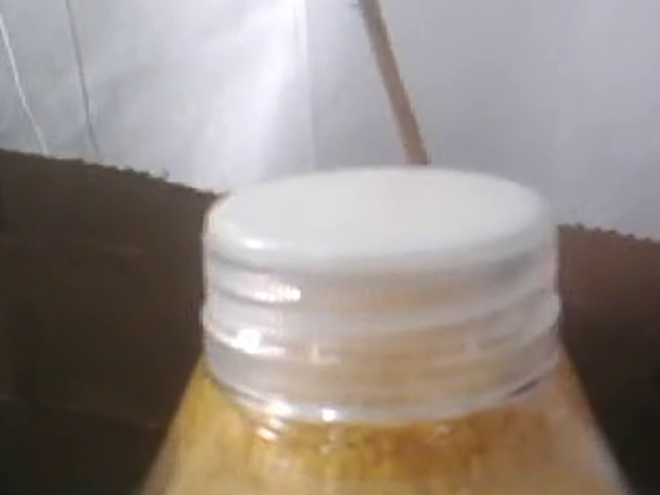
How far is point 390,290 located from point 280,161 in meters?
0.59

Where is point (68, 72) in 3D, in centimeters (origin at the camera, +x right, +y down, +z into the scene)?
(-17.4, -11.6, 71.1)

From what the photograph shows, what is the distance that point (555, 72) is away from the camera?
0.53 meters

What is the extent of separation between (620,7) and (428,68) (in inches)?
4.35

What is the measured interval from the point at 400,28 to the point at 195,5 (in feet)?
0.48

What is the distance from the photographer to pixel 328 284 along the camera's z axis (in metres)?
0.09

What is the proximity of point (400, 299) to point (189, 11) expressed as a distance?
58.2cm

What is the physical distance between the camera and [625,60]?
0.51 meters

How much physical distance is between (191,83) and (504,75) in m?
0.22

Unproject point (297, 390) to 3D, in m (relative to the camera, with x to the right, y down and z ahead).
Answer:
(-0.003, 0.012, 0.087)

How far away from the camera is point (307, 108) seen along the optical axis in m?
0.63

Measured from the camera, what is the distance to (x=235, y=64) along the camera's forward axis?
650 mm

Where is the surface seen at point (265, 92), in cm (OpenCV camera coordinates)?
(-4.0, -9.6, 64.9)

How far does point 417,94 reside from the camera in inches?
22.65

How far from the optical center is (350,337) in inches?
3.34

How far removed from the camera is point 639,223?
568 mm

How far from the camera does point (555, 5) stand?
0.51 metres

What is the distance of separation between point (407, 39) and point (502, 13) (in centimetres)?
5.7
